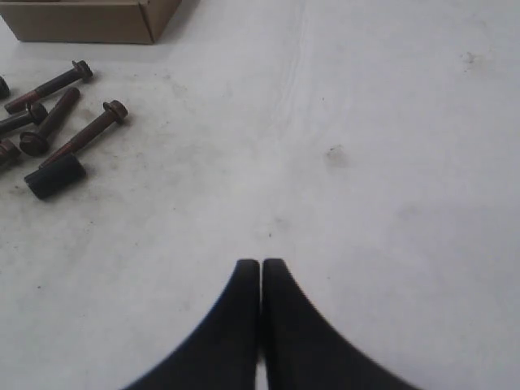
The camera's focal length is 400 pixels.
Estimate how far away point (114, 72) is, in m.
0.36
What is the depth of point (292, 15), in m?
0.40
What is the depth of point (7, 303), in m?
0.23
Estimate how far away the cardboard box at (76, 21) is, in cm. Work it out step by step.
Actual span ≈ 15.8 cm
Endpoints: (6, 21), (167, 21)
Span in pixels = 167 − 6 = 161 px
Depth = focal length × actual span ÷ span in pixels = 400 × 15.8 ÷ 161 = 39.3 cm
